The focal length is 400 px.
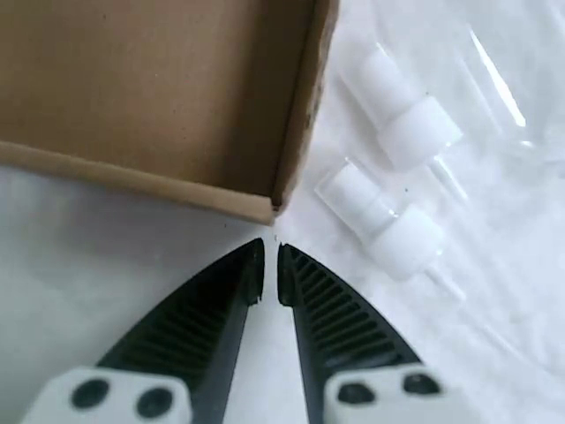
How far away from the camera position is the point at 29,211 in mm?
153

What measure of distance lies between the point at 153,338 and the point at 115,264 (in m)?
0.071

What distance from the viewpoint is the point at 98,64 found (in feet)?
0.512

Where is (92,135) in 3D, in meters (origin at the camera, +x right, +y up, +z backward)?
(-0.076, 0.030, -0.154)

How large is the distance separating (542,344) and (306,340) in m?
0.124

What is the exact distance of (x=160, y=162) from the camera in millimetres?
156

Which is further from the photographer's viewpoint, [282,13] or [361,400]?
[282,13]

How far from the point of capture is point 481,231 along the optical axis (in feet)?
0.549

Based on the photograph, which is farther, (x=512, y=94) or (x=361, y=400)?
(x=512, y=94)

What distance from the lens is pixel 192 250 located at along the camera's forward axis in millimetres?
156

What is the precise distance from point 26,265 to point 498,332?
187 mm

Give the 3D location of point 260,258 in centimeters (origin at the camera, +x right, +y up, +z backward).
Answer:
(-1.0, -1.6, -13.5)

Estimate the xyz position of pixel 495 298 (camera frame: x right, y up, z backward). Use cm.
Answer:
(8.4, -3.5, -16.3)

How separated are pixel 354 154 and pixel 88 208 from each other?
0.106m

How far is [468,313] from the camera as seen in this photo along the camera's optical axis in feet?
0.532

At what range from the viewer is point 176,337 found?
0.304ft

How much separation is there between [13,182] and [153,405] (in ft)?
0.408

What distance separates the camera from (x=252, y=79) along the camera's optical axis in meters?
0.160

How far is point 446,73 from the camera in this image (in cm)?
16.7

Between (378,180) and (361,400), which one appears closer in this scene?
(361,400)

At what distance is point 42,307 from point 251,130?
0.341 ft
